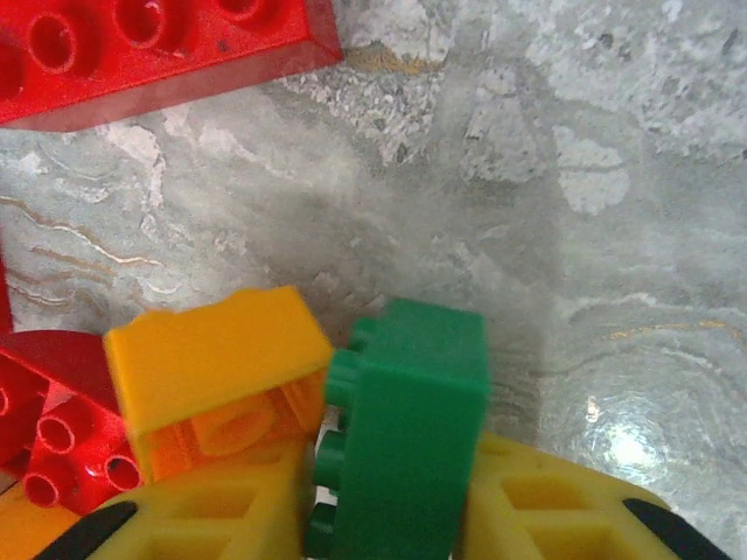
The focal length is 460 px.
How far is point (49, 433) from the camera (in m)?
0.093
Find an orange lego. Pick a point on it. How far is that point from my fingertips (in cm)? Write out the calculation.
Where the fingertips would meet: pixel (380, 453), depth: about 9.3 cm
Orange lego: pixel (218, 379), depth: about 7.2 cm
Ahead = object depth - fingertip depth = 7.2 - 9.3 = -2.1 cm
Right of the fingertips: about -2.6 cm
Down from the fingertips: about -2.0 cm
Total distance = sqrt(ahead^2 + right^2 + down^2) = sqrt((-2.1)^2 + (-2.6)^2 + (-2.0)^2) = 3.9 cm
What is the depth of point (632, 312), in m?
0.086
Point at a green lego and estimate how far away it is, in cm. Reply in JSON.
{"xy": [409, 385], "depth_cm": 6.4}
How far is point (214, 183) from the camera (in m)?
0.096
